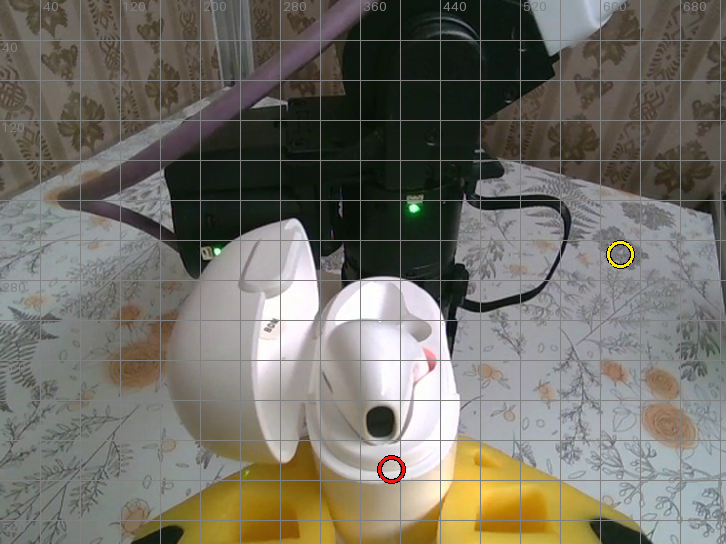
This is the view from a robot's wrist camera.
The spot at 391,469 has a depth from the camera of 5.9 cm.
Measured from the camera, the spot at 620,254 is 51.4 cm away.
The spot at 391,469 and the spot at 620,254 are 53.1 cm apart.
